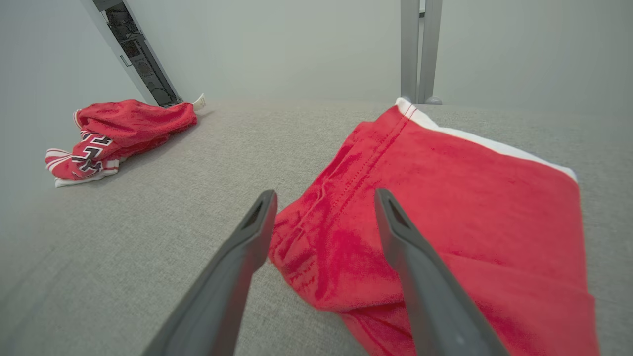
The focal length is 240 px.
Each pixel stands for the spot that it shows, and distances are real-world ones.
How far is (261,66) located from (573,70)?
29.31 inches

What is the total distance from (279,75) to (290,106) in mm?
427

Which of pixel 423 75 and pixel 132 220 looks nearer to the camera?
pixel 132 220

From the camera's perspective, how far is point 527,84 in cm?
47.5

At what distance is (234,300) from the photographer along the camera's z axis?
65 millimetres

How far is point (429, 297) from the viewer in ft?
0.208

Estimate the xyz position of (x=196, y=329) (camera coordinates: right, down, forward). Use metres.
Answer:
(-0.027, 0.034, 0.054)

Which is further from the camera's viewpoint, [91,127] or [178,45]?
[178,45]

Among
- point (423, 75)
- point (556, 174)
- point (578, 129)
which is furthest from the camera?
point (423, 75)

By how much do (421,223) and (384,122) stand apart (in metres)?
0.075

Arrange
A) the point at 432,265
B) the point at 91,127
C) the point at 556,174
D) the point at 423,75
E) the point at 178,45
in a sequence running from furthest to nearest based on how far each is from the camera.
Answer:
the point at 178,45, the point at 423,75, the point at 91,127, the point at 556,174, the point at 432,265

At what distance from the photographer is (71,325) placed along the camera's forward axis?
0.183 m

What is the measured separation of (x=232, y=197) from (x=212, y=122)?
21.4cm

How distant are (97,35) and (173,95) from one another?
0.421 metres

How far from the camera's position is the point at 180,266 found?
0.632 ft

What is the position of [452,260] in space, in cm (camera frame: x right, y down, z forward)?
(6.3, 3.8, 11.2)

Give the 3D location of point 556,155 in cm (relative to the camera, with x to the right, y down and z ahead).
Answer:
(20.5, -1.9, 20.0)

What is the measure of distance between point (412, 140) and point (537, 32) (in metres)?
0.482

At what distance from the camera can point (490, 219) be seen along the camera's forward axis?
0.419 feet

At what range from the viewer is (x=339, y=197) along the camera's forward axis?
0.145 m

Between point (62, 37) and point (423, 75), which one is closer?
point (423, 75)

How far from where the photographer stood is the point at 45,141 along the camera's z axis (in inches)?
25.27

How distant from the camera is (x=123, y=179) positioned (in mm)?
321
